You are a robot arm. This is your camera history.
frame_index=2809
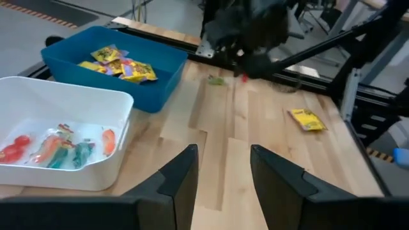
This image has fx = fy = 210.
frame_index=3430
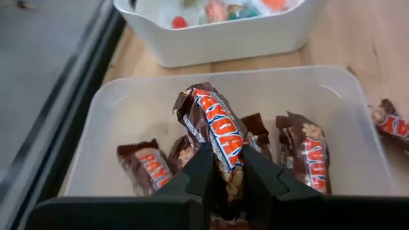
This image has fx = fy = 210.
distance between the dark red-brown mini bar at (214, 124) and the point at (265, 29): 13.8cm
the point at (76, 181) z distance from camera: 13.5cm
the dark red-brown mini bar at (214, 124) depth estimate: 10.1cm
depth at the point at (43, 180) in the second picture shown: 19.2cm
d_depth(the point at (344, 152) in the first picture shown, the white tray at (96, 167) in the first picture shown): 22.1cm
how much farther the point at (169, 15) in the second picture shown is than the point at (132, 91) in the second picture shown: 10.9cm
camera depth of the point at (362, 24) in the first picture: 51.5cm
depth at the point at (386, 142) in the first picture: 207.2cm
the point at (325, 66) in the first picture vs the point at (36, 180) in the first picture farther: the point at (325, 66) in the first picture
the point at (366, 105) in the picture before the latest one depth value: 64.7cm
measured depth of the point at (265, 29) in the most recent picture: 19.5cm
